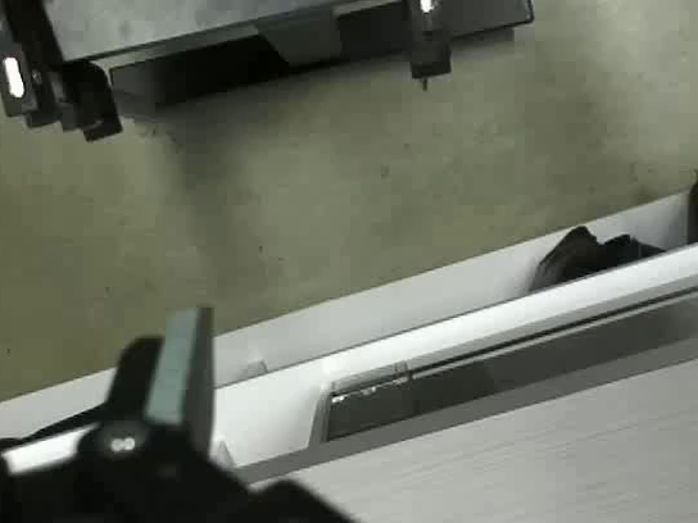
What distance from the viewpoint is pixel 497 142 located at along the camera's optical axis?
1.507m

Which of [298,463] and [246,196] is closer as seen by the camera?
[298,463]

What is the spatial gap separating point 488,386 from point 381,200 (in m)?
0.687

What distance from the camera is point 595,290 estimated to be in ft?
3.303

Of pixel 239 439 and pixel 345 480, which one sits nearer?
pixel 345 480

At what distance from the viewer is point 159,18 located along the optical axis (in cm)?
48.5

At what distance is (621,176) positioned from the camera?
1.499 metres

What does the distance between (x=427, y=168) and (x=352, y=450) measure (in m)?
1.019

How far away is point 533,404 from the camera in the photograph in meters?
0.529

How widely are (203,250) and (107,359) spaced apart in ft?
0.832

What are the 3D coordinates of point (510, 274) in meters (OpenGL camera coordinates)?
(0.236, -0.019, -1.408)

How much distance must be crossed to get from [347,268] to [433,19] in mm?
1097

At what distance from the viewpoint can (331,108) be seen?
1.520 metres

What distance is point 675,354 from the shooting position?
0.532m

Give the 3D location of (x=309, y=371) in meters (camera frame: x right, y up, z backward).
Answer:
(-0.043, -0.119, -1.023)

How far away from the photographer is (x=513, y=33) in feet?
4.879

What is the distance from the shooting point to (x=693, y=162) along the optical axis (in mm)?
1489

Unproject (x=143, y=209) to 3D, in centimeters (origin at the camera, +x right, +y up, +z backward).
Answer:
(-34.6, 8.7, -155.9)

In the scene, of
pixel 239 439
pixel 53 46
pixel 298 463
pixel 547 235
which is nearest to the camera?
pixel 53 46

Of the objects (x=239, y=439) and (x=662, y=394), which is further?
(x=239, y=439)

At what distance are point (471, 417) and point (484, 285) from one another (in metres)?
0.888

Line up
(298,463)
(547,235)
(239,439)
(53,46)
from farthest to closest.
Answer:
(547,235), (239,439), (298,463), (53,46)

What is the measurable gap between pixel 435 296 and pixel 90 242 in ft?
1.944
